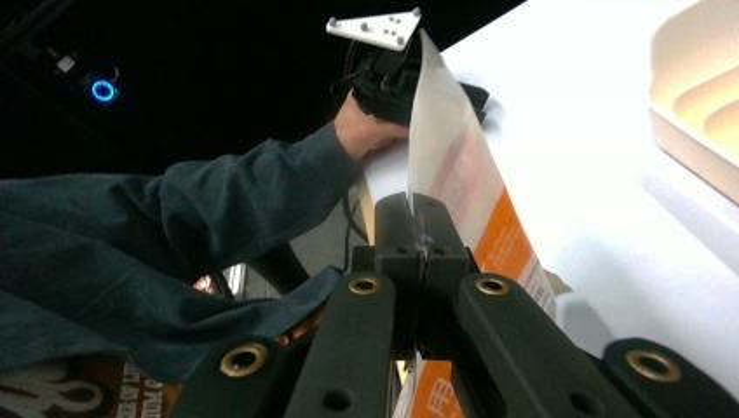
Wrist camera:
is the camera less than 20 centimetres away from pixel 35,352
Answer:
no
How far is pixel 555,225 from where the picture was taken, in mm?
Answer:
approx. 316 millimetres
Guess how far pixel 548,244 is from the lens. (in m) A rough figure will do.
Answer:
approx. 0.31 metres
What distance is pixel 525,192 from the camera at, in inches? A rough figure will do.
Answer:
approx. 14 inches
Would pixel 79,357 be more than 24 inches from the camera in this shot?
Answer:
no
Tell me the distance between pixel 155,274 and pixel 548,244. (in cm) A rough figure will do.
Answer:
approx. 38 centimetres
